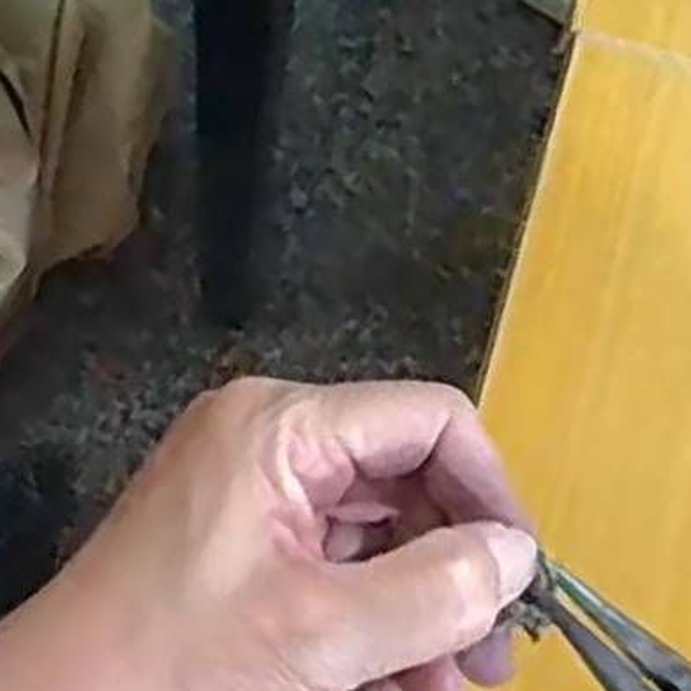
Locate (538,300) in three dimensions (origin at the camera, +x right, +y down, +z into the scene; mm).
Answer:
(54, -13, 359)

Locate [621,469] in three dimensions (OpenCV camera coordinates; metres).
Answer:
(0.075, 0.034, 0.351)

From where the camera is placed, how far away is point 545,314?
0.358m

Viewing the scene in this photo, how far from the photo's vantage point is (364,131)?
3.029ft

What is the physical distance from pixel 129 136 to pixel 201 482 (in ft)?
1.952

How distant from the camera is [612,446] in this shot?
35.3 cm

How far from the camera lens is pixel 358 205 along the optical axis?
90.6cm

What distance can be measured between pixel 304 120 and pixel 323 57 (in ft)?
0.177

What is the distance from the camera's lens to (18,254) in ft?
2.456

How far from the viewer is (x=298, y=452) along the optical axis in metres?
0.255

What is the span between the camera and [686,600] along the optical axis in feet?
1.127

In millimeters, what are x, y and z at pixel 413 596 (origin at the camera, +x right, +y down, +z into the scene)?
(12, 48, 239)

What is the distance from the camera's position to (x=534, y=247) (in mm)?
362

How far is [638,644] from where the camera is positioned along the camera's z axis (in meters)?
0.261
